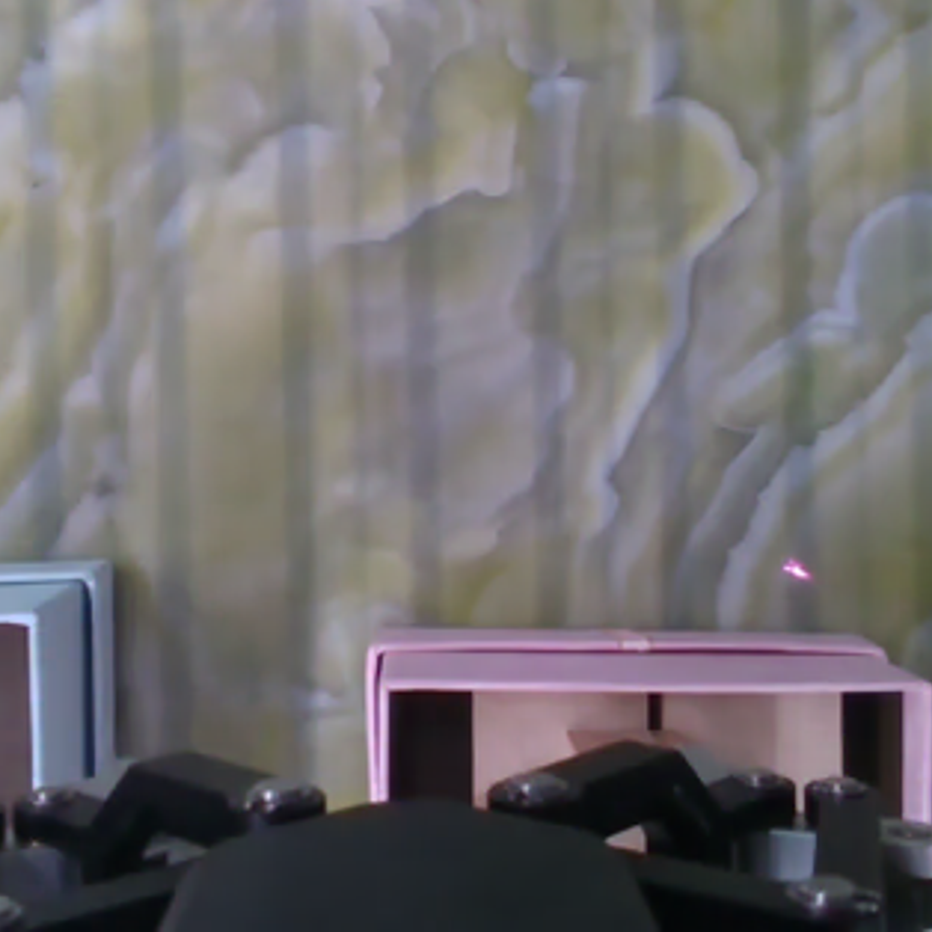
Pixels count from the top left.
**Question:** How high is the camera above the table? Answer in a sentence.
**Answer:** The lens's height over the table is 0.423 m.

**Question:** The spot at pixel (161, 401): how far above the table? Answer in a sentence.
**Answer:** Relative to the table, the height of the spot at pixel (161, 401) is 0.000 m.

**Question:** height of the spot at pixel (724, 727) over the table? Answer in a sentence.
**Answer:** The spot at pixel (724, 727) is 0.058 m above the table.

